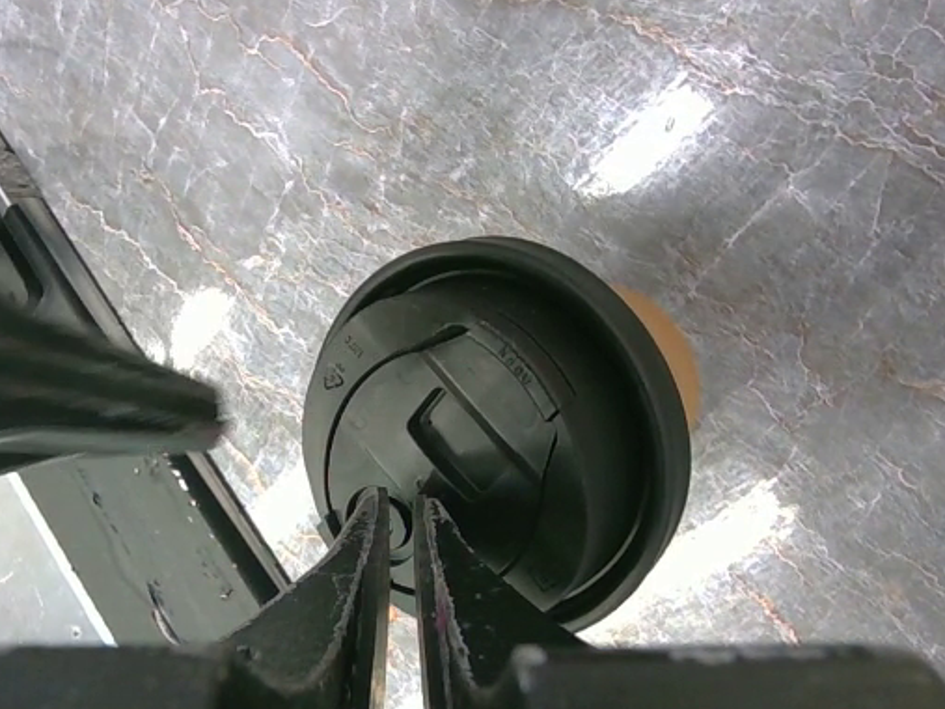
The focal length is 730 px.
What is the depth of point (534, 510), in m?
0.134
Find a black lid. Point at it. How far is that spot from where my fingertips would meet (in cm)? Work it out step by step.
Where the fingertips would meet: pixel (402, 516), depth ≈ 14.9 cm
Black lid: pixel (487, 379), depth ≈ 13.5 cm
Ahead = object depth − fingertip depth = 13.5 − 14.9 = -1.4 cm
Right of the fingertips ≈ 1.6 cm
Down from the fingertips ≈ -2.7 cm
Straight-line distance = √(ahead² + right² + down²) = √((-1.4)² + 1.6² + (-2.7)²) = 3.4 cm
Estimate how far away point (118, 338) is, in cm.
36.3
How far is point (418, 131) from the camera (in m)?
0.253
